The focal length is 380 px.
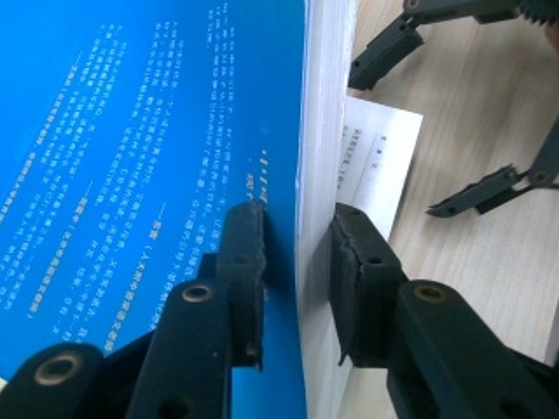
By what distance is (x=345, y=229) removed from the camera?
0.308 ft

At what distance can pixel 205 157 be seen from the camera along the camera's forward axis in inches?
6.98

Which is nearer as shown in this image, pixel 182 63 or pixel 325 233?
pixel 325 233

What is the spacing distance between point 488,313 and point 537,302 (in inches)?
1.05

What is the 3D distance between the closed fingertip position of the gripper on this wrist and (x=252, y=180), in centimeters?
4.0

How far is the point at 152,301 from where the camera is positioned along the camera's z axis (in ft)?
0.563

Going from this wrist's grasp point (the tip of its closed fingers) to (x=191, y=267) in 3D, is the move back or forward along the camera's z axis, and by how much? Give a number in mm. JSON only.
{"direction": "forward", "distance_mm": 55}

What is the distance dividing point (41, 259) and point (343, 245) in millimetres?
170

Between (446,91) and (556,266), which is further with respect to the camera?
(446,91)

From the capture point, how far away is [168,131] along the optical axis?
0.190 m

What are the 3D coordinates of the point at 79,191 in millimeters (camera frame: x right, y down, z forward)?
(-106, -10, 194)

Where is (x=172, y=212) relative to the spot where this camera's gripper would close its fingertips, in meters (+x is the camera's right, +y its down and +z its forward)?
(-0.054, -0.006, 0.065)

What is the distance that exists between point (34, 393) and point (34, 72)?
230mm

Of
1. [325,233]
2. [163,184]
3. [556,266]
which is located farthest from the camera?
[556,266]

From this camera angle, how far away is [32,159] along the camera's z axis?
202mm

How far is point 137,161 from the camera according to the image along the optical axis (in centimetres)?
19.1

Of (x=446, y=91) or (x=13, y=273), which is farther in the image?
(x=446, y=91)

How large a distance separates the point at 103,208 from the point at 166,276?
52mm

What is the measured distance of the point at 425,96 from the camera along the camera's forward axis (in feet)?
0.756

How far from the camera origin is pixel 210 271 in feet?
0.286

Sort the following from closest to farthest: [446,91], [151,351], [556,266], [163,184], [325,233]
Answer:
1. [151,351]
2. [325,233]
3. [163,184]
4. [556,266]
5. [446,91]

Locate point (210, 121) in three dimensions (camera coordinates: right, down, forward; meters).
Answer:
(-0.033, -0.042, 0.179)

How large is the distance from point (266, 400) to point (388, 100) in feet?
0.592

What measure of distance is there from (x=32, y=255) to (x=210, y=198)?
0.103 m

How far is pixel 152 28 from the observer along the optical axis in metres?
0.209

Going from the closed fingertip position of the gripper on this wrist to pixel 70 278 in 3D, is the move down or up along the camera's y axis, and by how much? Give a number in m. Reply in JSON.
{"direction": "down", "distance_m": 0.027}

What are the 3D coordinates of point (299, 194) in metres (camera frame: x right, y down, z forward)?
(0.005, -0.004, 0.095)
